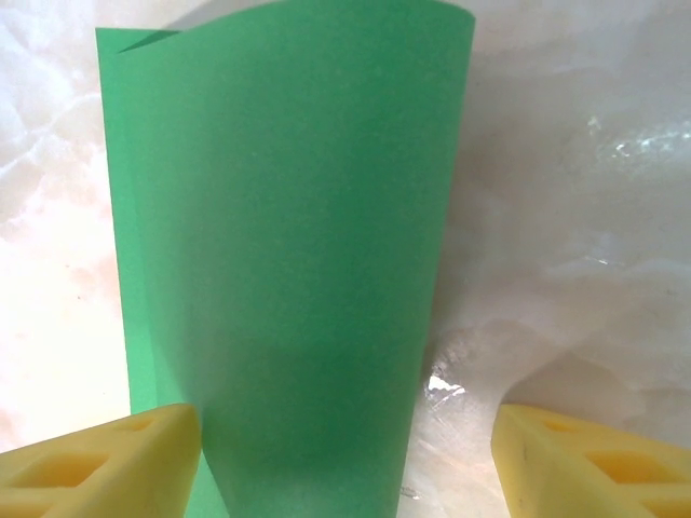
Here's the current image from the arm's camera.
The end effector points straight at the green paper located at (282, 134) after shifting 0.01 m to the left and 0.06 m up.
